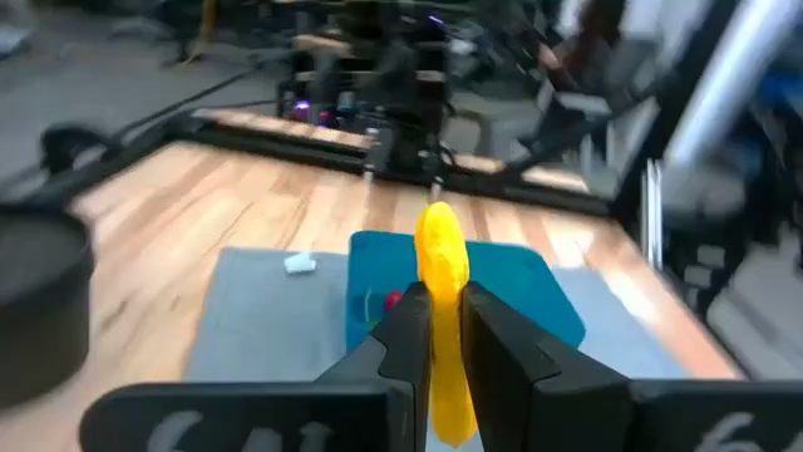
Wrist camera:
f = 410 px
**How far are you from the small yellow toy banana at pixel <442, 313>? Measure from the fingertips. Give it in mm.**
9 mm.

